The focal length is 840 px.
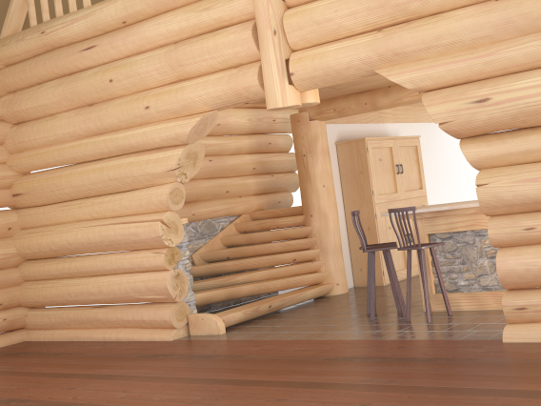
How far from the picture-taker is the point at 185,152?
10576 mm

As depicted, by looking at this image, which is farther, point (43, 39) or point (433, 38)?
point (43, 39)

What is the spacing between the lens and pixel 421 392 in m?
6.39

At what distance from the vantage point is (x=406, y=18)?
8420 millimetres

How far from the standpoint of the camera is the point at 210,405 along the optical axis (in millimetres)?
6891

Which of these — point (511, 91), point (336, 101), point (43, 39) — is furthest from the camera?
point (336, 101)

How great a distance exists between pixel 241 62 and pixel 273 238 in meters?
4.22

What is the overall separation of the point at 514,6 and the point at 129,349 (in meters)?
6.06

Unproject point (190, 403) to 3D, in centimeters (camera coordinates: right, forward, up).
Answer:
(-66, 705, -167)

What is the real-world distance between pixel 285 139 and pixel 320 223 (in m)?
2.21

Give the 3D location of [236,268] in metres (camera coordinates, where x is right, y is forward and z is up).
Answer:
(-0.51, 12.81, -0.99)

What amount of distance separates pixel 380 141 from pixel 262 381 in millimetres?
7134

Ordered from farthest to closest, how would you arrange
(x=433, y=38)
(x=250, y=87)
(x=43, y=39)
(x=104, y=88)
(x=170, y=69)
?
(x=43, y=39) → (x=104, y=88) → (x=170, y=69) → (x=250, y=87) → (x=433, y=38)

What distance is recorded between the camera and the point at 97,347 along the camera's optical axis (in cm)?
1098

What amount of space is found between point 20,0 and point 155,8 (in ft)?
9.49

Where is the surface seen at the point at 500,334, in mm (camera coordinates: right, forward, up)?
(2247, 8195, -1288)

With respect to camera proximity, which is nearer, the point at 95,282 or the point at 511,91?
the point at 511,91

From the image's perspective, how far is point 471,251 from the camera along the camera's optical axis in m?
9.91

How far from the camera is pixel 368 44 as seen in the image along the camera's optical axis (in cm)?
858

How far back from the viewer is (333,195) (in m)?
13.4

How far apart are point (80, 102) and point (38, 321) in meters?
3.32

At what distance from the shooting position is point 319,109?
1306 centimetres

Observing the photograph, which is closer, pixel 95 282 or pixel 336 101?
pixel 95 282
